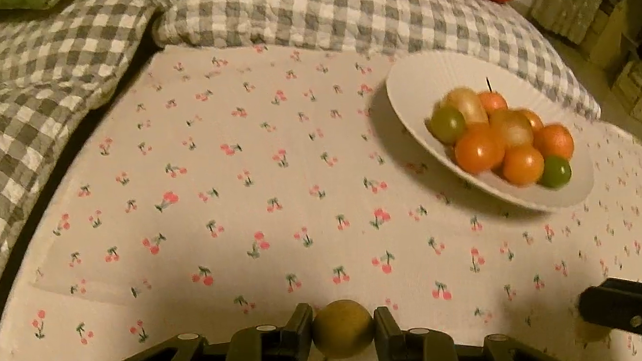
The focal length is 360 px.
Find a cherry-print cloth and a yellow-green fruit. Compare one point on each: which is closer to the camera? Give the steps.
Cherry-print cloth: pixel (256, 190), depth ~ 24.8 cm
Yellow-green fruit: pixel (343, 329), depth ~ 13.8 cm
Compare the depths: 13.8 < 24.8
Closer to the camera: yellow-green fruit
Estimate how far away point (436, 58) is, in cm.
32.6
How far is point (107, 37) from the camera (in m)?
0.258
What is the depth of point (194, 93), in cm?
29.6
